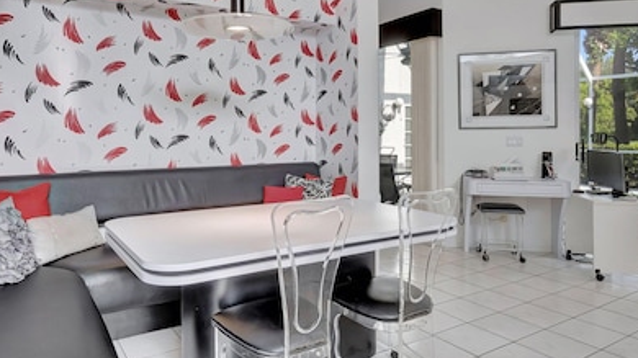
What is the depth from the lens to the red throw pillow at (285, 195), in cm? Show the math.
Edge pixels: (262, 194), (303, 194)
Actual size across the line of sight ≈ 34.9 cm
Size in the image = 303 - 262 = 41 px
Focal length ≈ 480 px
Depth = focal length * actual size / size in the image = 480 * 34.9 / 41 = 408.6 cm
